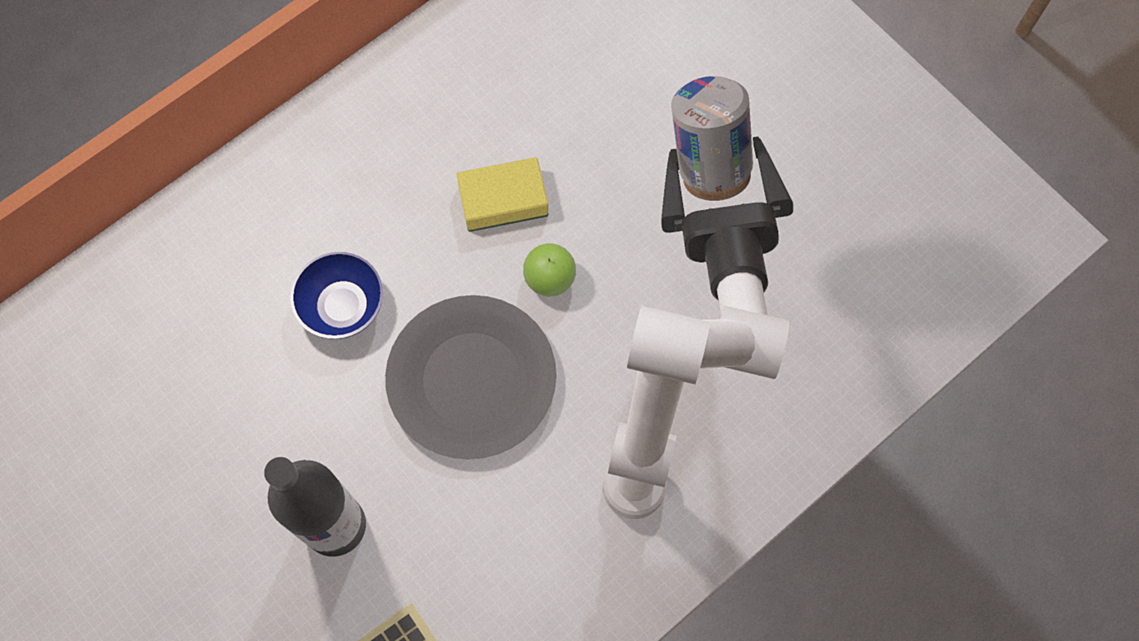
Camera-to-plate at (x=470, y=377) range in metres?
1.55 m
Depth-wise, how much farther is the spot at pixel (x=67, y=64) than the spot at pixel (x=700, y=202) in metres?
0.81 m
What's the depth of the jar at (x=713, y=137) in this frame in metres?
1.31 m
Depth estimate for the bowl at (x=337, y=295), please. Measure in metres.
1.59 m
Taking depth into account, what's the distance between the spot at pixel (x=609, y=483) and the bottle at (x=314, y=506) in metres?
0.36 m
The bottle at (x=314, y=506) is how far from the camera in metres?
1.29 m
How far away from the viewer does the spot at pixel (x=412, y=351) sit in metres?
1.55 m
